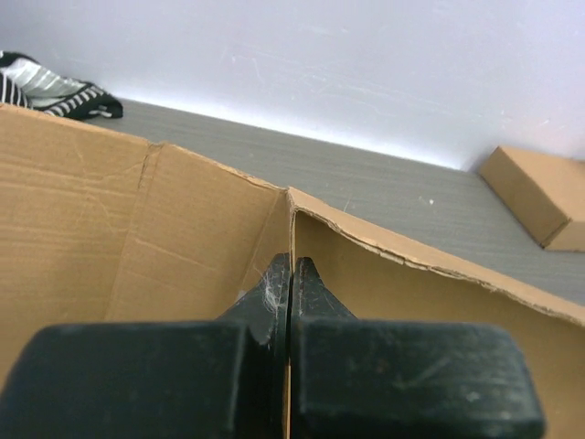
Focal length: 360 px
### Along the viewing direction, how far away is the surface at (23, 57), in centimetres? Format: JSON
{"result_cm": 38.7}

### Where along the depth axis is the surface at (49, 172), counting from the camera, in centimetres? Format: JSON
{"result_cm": 15.2}

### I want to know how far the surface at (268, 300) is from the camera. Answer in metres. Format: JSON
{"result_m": 0.098}

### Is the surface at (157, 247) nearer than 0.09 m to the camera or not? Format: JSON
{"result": false}

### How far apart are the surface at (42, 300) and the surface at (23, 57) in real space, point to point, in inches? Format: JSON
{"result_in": 13.7}

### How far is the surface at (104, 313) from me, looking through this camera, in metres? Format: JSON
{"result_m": 0.193}

